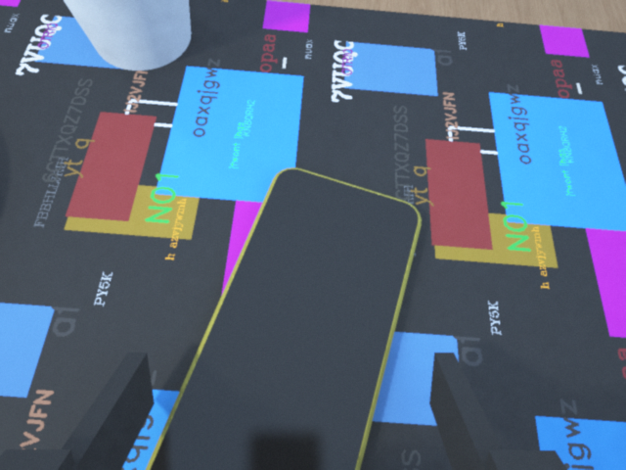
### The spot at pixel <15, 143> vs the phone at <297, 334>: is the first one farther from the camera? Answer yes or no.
yes

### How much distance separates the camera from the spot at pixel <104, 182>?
about 22.5 cm

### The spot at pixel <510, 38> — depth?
about 28.6 cm

